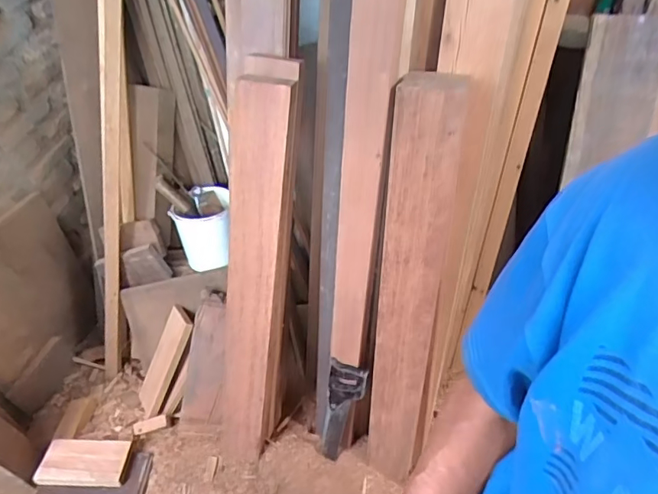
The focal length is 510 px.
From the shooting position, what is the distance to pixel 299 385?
4.802 ft

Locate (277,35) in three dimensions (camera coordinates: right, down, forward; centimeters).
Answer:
(-9.1, -36.9, 89.1)

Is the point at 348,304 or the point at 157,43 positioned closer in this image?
the point at 348,304

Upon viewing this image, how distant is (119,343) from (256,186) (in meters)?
0.81

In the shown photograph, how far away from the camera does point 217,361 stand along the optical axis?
4.534 feet

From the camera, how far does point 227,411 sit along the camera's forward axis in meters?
1.22

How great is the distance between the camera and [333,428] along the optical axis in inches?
48.51

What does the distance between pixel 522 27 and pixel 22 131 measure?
46.70 inches

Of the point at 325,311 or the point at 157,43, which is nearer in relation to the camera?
the point at 325,311

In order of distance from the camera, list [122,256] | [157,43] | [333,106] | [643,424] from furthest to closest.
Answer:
[122,256]
[157,43]
[333,106]
[643,424]

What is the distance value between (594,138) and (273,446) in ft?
3.44

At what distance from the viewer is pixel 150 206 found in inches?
53.56

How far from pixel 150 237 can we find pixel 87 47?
0.50 metres

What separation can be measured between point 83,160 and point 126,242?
23.5cm

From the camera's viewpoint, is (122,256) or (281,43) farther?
(122,256)

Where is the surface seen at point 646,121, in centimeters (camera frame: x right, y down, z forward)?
(68.0, -26.9, 109.2)

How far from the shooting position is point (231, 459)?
1.28 m

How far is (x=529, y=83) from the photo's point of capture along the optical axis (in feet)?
3.56

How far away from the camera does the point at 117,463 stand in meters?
1.25

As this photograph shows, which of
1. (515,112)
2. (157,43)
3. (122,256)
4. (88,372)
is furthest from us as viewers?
(88,372)

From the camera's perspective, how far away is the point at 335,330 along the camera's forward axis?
1.05 m

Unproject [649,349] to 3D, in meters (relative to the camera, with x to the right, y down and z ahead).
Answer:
(0.137, 0.044, 0.218)

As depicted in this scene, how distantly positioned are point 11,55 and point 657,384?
4.663 feet
